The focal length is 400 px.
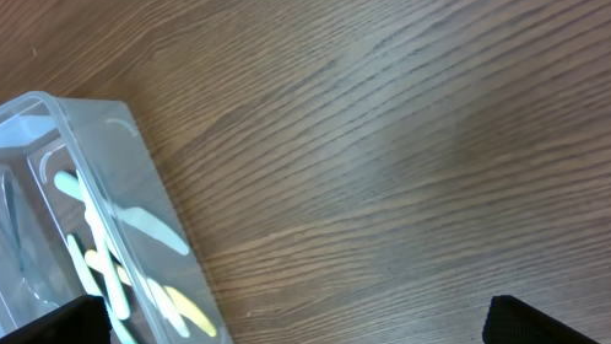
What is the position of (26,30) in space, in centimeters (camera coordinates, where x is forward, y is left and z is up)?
(41.1, 29.8, 15.1)

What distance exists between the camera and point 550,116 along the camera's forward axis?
29.3cm

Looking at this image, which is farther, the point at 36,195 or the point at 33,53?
the point at 36,195

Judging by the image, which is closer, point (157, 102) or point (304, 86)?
point (304, 86)

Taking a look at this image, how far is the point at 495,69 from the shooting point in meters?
0.297

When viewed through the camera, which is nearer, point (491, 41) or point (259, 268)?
point (491, 41)

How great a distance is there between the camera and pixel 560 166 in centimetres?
29.8

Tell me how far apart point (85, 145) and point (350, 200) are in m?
0.222

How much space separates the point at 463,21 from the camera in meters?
0.297

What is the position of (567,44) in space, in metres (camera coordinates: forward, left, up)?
(0.282, -0.182, 0.088)

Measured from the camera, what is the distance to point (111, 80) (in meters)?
0.393

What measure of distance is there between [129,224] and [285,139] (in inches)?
6.14

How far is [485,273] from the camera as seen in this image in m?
0.328

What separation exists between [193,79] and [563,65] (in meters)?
0.298

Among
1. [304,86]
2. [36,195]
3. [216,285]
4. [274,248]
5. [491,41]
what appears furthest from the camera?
[36,195]

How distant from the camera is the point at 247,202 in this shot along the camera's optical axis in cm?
37.7

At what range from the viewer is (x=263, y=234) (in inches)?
14.90

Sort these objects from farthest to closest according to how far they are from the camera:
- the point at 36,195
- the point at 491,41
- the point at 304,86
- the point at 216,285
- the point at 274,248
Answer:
the point at 36,195
the point at 216,285
the point at 274,248
the point at 304,86
the point at 491,41

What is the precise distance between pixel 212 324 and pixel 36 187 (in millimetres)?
261

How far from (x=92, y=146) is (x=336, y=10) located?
0.227 m

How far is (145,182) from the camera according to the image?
14.95 inches

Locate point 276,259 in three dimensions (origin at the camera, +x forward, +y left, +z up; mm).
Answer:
(380, 28, -84)

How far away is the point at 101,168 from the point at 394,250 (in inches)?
10.01
